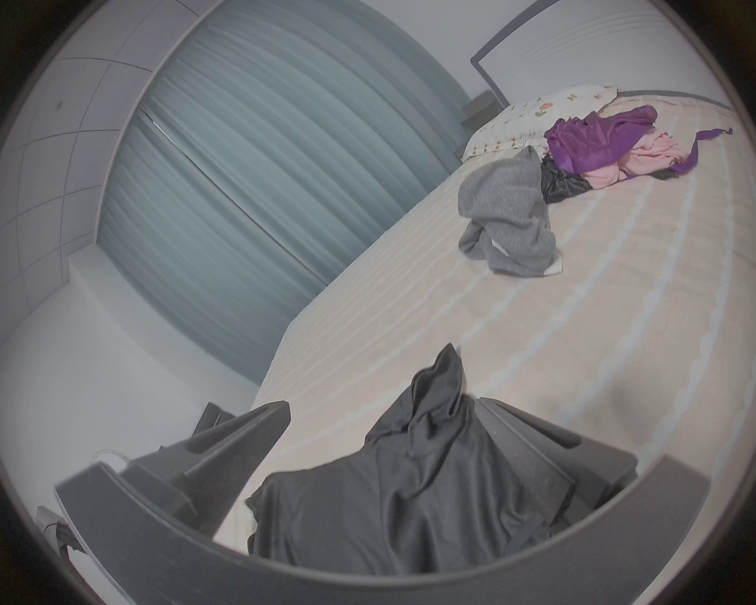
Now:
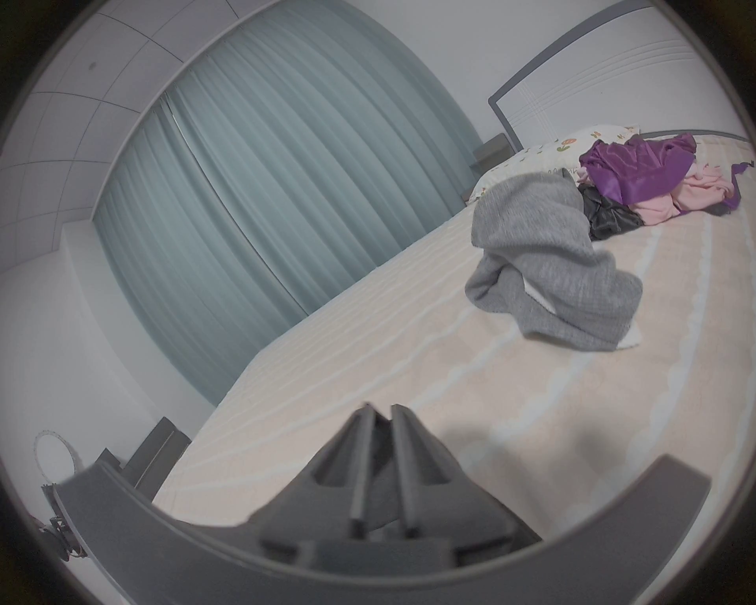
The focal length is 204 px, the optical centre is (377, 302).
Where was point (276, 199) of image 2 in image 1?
[280, 182]
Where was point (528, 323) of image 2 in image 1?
[492, 264]
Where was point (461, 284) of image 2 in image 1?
[456, 241]
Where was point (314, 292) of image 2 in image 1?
[328, 262]
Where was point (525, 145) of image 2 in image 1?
[511, 101]
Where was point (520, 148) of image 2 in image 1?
[506, 104]
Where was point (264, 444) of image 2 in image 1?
[330, 377]
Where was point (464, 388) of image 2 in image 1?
[459, 305]
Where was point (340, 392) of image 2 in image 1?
[381, 327]
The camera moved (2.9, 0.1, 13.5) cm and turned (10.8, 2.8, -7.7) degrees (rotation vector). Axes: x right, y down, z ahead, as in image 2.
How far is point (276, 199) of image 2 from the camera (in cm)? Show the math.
Match in image 1: (280, 182)
Lens distortion: too large to triangulate
Depth ~ 112.8 cm
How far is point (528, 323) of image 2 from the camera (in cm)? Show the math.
Match in image 1: (492, 264)
Lens distortion: too large to triangulate
Depth ~ 15.0 cm
